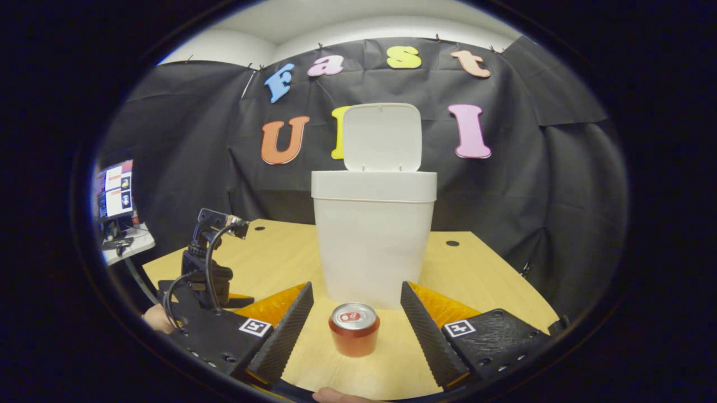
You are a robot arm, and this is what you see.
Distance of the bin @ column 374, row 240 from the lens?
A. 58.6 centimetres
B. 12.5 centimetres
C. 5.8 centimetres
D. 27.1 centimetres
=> D. 27.1 centimetres
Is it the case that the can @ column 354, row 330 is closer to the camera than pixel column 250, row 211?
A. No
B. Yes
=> B. Yes
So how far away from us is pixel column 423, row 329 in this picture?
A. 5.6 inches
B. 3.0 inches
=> B. 3.0 inches
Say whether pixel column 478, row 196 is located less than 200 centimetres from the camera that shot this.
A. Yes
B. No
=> A. Yes
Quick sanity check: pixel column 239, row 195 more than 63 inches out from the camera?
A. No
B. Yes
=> A. No
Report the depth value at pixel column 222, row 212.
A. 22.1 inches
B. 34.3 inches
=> B. 34.3 inches
